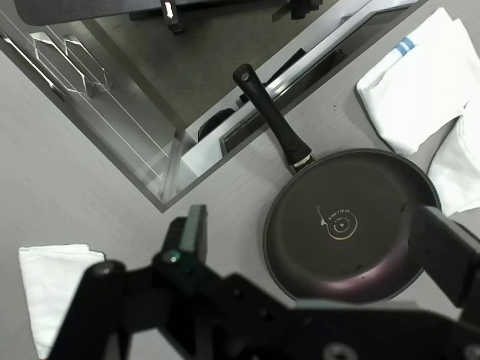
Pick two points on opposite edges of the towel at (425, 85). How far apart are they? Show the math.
Actual size ≈ 15.7 cm
Opposite edges: (394, 48), (453, 118)
Size in the image = √((453 − 394)² + (118 − 48)²) = 92 px
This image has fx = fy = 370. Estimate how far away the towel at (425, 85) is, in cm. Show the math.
Depth = focal length × actual size / size in the image = 370 × 15.7 / 92 = 63.1 cm
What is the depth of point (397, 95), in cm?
61.0
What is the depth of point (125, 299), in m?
0.098
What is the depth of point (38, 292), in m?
0.695
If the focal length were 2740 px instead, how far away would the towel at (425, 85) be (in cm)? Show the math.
Depth = focal length × actual size / size in the image = 2740 × 15.7 / 92 = 467.6 cm
